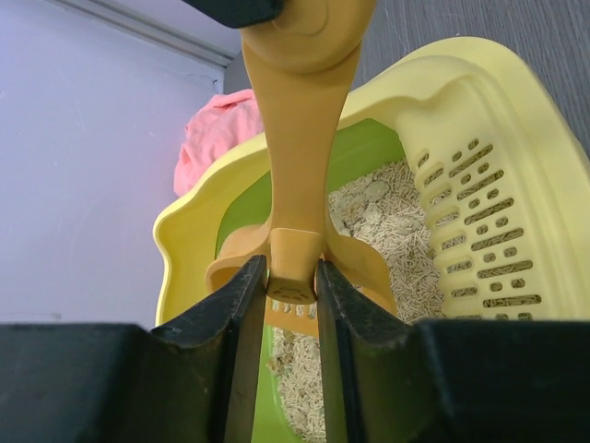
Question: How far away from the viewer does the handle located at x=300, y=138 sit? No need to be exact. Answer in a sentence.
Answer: The camera sees the handle located at x=300, y=138 at a depth of 104 mm.

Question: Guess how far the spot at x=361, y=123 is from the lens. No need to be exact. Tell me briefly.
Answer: The spot at x=361, y=123 is at a depth of 230 mm.

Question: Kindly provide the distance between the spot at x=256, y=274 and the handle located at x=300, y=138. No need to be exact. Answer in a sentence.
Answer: The segment joining the spot at x=256, y=274 and the handle located at x=300, y=138 has a length of 46 mm.

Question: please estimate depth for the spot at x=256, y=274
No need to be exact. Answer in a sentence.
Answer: Looking through the camera, the spot at x=256, y=274 is about 119 mm away.

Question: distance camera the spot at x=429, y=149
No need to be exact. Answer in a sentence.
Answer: The distance between the lens and the spot at x=429, y=149 is 189 mm.

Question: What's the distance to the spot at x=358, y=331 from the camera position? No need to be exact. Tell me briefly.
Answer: The depth of the spot at x=358, y=331 is 73 mm.

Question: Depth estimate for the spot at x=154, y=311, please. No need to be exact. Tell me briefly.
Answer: The scene depth at the spot at x=154, y=311 is 572 mm.

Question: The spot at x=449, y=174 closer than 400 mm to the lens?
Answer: Yep

